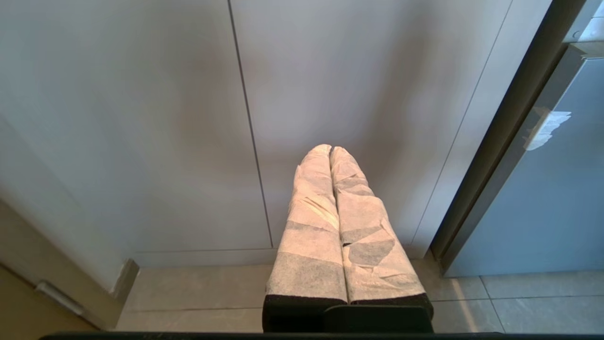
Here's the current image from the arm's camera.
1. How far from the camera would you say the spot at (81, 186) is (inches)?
30.8
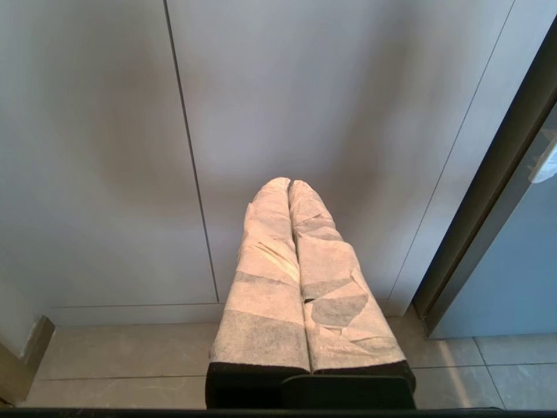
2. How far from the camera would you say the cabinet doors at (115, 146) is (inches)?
25.0
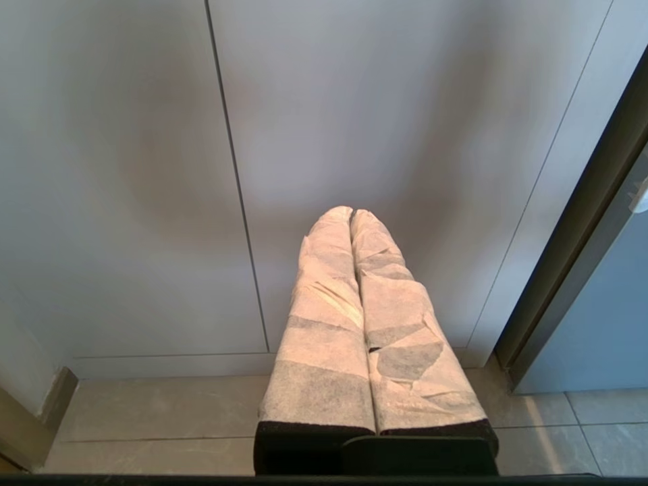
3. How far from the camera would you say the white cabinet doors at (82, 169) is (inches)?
24.9
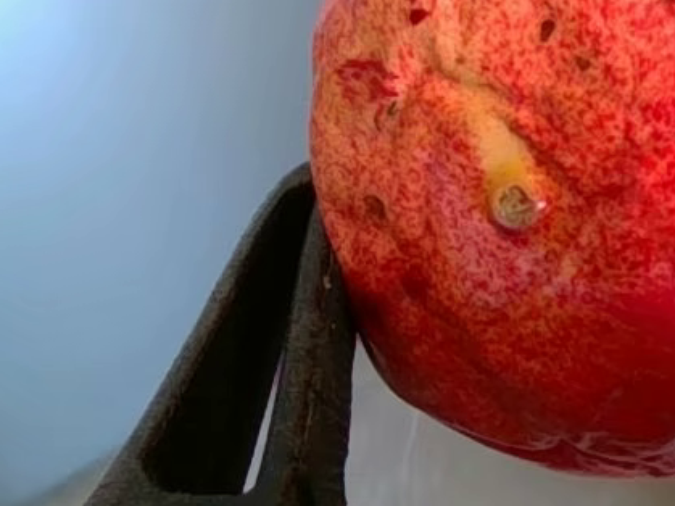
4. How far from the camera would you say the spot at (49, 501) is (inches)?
44.8
